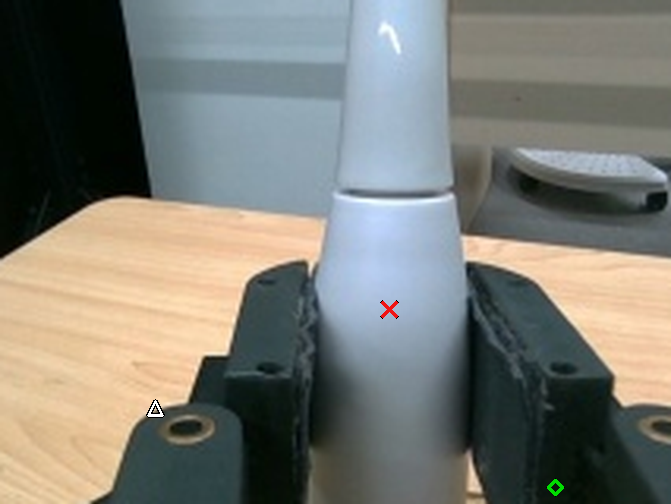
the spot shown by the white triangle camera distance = 305 mm
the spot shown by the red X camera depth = 92 mm
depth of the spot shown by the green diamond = 75 mm
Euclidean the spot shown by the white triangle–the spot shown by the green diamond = 256 mm
